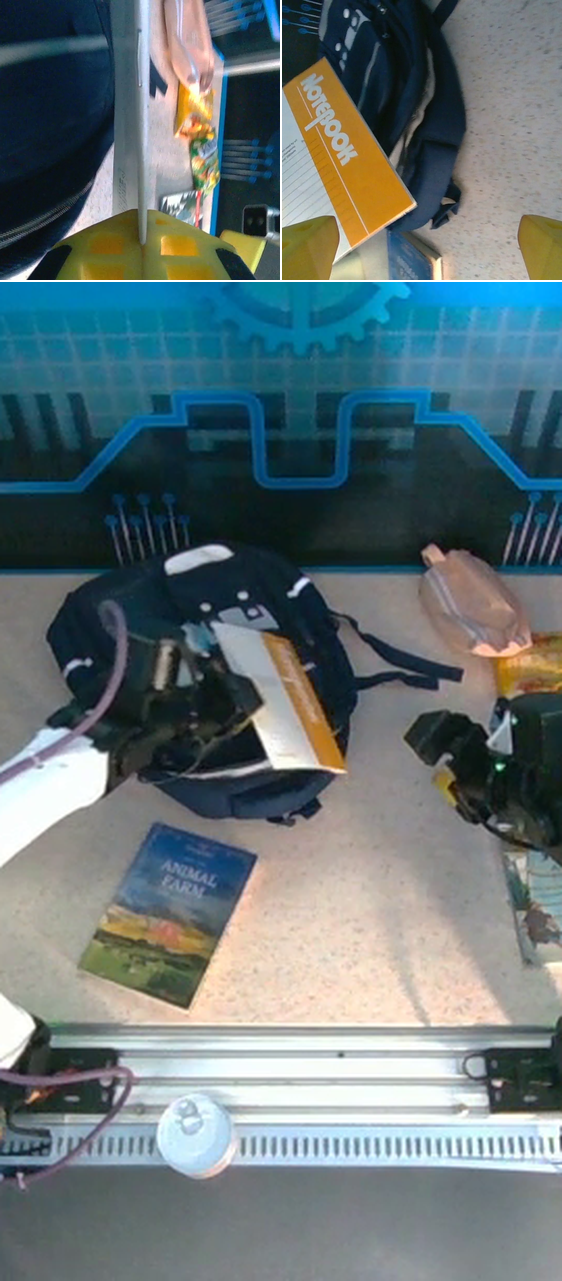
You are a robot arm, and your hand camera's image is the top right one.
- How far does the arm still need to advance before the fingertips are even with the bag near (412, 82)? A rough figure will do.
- The bag near (412, 82): 16 cm.
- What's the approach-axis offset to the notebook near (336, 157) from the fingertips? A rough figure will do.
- I'd say 11 cm.
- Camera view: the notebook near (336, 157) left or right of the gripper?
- It's left for the notebook near (336, 157).
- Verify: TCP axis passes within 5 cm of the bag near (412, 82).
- Yes.
